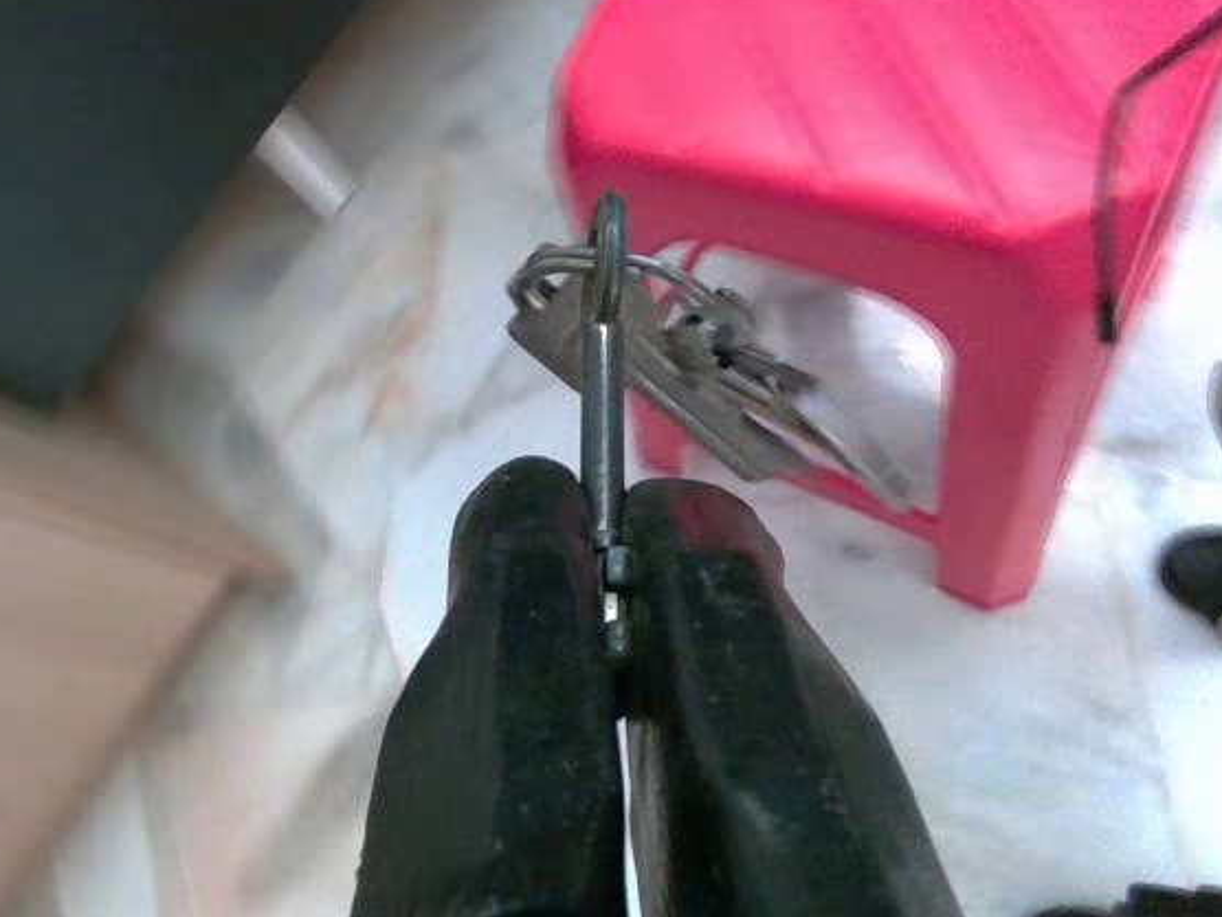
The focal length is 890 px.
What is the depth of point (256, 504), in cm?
95.9
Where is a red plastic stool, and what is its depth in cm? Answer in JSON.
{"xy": [871, 111], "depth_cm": 35.1}
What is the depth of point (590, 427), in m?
0.102
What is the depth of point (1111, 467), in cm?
66.5
